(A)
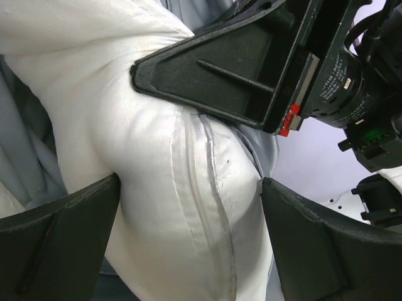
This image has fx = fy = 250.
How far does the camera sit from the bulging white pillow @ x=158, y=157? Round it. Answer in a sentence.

The distance from the camera to the bulging white pillow @ x=158, y=157 is 11 cm.

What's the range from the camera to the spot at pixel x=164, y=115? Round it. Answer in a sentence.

From the lens, the spot at pixel x=164, y=115 is about 12 cm away.

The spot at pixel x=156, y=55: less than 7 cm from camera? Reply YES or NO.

NO.

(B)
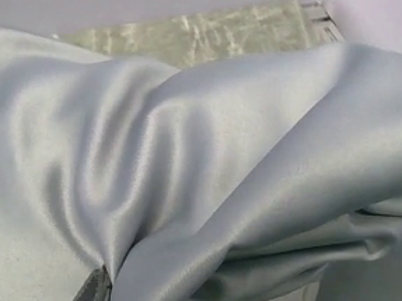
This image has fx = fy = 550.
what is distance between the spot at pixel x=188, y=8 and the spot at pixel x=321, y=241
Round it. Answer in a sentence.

A straight line from the spot at pixel x=188, y=8 to the spot at pixel x=321, y=241 would be 59 cm long.

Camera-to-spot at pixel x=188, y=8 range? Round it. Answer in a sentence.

The depth at the spot at pixel x=188, y=8 is 70 cm.

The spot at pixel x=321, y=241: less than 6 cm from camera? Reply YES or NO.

NO.

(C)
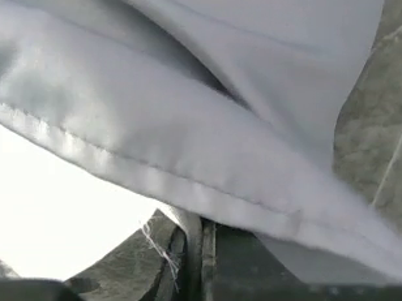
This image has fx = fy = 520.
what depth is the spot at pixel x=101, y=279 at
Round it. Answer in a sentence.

The range from the camera to the spot at pixel x=101, y=279 is 8 cm.

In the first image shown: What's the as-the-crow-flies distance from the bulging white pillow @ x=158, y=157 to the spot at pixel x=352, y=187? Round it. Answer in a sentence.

The vector from the bulging white pillow @ x=158, y=157 to the spot at pixel x=352, y=187 has a length of 73 cm.

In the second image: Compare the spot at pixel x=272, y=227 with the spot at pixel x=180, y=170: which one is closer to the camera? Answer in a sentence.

Looking at the spot at pixel x=272, y=227 and the spot at pixel x=180, y=170, what sits nearer the lens is the spot at pixel x=272, y=227.

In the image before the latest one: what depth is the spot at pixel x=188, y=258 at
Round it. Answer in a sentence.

The spot at pixel x=188, y=258 has a depth from the camera of 12 cm.

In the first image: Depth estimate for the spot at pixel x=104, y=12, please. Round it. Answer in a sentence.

From the lens, the spot at pixel x=104, y=12 is about 11 cm away.

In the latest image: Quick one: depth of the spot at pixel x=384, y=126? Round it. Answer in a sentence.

The camera's distance to the spot at pixel x=384, y=126 comes out to 35 cm.

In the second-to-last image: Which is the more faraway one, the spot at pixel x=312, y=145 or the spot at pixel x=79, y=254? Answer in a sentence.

Comparing the spot at pixel x=79, y=254 and the spot at pixel x=312, y=145, the more distant object is the spot at pixel x=79, y=254.

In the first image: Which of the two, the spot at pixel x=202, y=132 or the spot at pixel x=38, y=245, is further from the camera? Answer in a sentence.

Between the spot at pixel x=202, y=132 and the spot at pixel x=38, y=245, the one lying at greater depth is the spot at pixel x=202, y=132.

